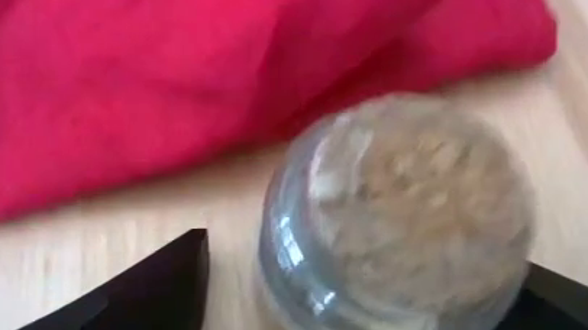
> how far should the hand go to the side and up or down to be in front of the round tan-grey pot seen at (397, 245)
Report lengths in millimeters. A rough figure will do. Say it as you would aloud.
Seven millimetres to the right, twenty-four millimetres up.
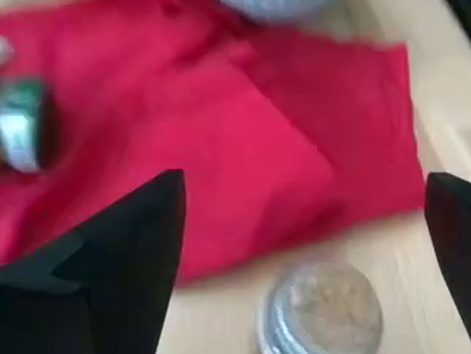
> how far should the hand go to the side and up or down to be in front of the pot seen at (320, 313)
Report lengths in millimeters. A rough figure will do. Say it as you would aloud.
Eleven millimetres to the right, fifty-four millimetres down.
